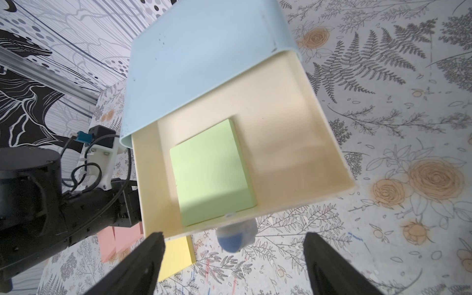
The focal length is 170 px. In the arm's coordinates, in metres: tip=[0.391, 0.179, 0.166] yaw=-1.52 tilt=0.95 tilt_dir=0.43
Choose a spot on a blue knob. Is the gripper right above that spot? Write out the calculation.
Blue knob: pixel (236, 236)
Where the gripper would land: (254, 237)
Gap right in the image ≈ -0.009 m
Gap up in the image ≈ 0.000 m
Image right, in the arm's axes = (cos(yaw), sin(yaw)) = (cos(-1.52), sin(-1.52)) = (0.051, -0.999)
Image up, in the arm's axes = (-sin(yaw), cos(yaw)) = (0.999, 0.051)
Move = gap right × image right + gap up × image up = -0.009 × (0.051, -0.999) + 0.000 × (0.999, 0.051) = (0.000, 0.009) m
Goal = tip + move = (0.391, 0.179) + (0.000, 0.009) = (0.391, 0.188) m
Distance to move = √(0.000² + 0.009²) = 0.009 m
Lined up (within 0.02 m)? 0.009 < 0.02, so yes
